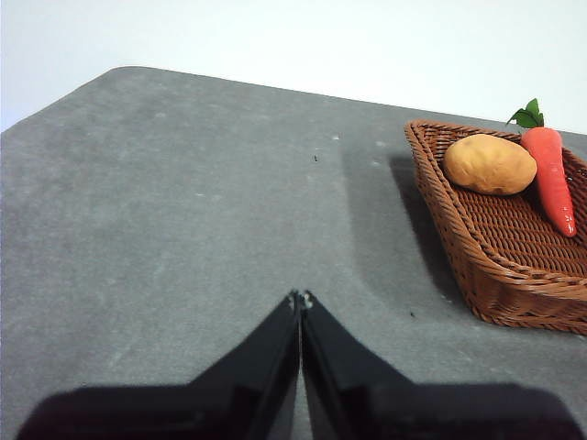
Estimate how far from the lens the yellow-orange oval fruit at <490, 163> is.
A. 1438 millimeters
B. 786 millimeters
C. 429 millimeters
C. 429 millimeters
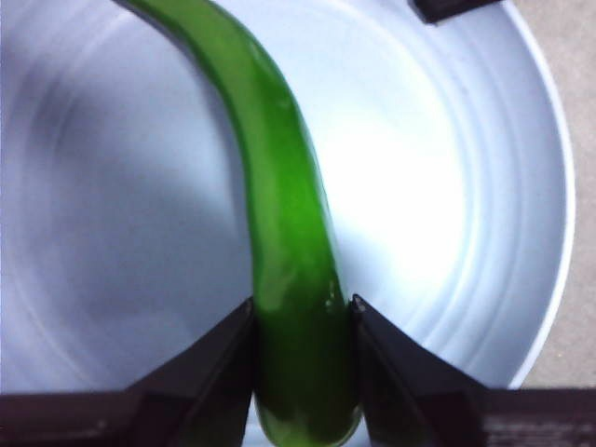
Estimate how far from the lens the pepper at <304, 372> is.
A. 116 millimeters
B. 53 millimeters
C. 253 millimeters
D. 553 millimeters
A. 116 millimeters
